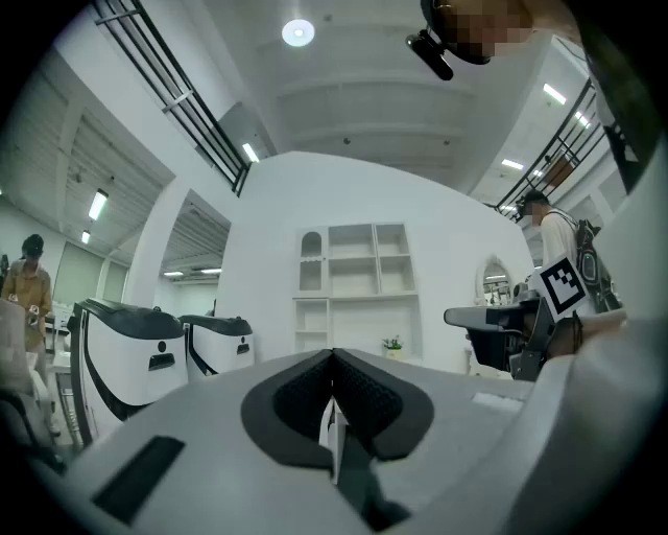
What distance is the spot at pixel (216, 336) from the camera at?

Estimated at 91.3 centimeters.

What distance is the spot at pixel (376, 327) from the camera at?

Estimated at 132.6 centimeters.

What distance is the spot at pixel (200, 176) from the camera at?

Estimated at 138.8 centimeters.

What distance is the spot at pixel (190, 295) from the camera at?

Estimated at 437.7 centimeters.

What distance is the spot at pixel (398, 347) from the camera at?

Estimated at 108.1 centimeters.

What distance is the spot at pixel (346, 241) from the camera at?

Estimated at 162.4 centimeters.

